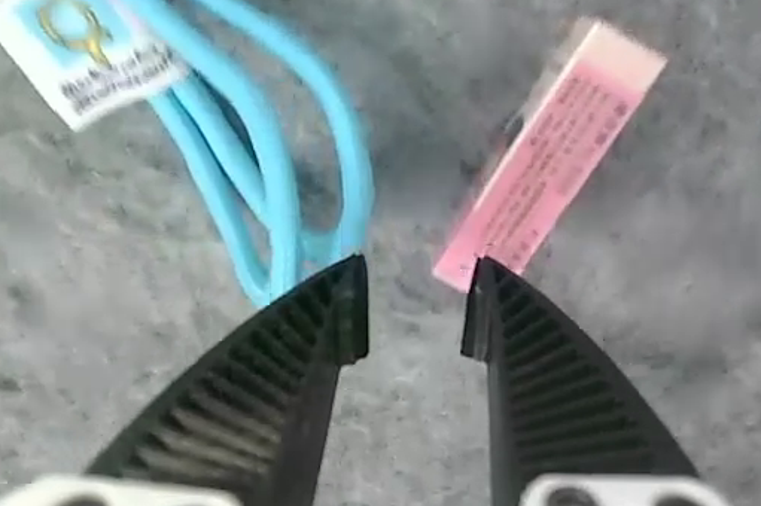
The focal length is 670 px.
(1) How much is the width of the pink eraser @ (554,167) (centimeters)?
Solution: The pink eraser @ (554,167): about 1.7 cm.
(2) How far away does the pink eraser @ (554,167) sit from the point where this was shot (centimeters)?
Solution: 13.3 cm from the camera.
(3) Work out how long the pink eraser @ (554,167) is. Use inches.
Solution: Around 2.4 in, longest side.
